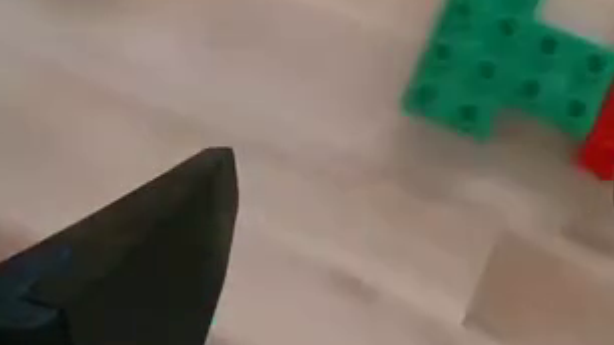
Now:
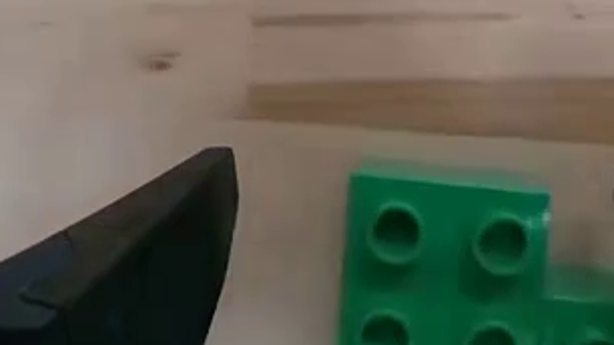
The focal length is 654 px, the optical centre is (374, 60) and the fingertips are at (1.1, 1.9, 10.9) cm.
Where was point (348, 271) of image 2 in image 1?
out of view
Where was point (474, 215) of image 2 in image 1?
out of view
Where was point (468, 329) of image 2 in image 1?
[497, 15]
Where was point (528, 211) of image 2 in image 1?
out of view
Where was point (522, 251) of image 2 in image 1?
out of view
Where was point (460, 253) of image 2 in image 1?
out of view
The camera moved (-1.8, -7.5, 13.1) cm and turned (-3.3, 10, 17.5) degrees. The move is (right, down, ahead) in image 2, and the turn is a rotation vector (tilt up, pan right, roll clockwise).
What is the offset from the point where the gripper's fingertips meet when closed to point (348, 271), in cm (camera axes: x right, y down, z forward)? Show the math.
Same point in image 1: out of view, so can't triangulate
Estimated depth ≈ 10.2 cm
Right of the camera = (x - centre x) · depth / focal length = (348 - 374) · 10.2 / 654 = -0.4 cm
Down from the camera = (y - centre y) · depth / focal length = (271 - 60) · 10.2 / 654 = 3.3 cm
From the fingertips = (right, down, depth) - fingertips = (-0.4, 3.3, 10.2) - (1.1, 1.9, 10.9) = (-1.5, 1.4, -0.7) cm
Between the fingers? maybe
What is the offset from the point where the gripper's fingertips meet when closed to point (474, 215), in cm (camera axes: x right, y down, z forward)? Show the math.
Same point in image 1: out of view, so can't triangulate
Estimated depth ≈ 10.1 cm
Right of the camera = (x - centre x) · depth / focal length = (474 - 374) · 10.1 / 654 = 1.5 cm
Down from the camera = (y - centre y) · depth / focal length = (215 - 60) · 10.1 / 654 = 2.4 cm
From the fingertips = (right, down, depth) - fingertips = (1.5, 2.4, 10.1) - (1.1, 1.9, 10.9) = (0.4, 0.5, -0.8) cm
Between the fingers? yes
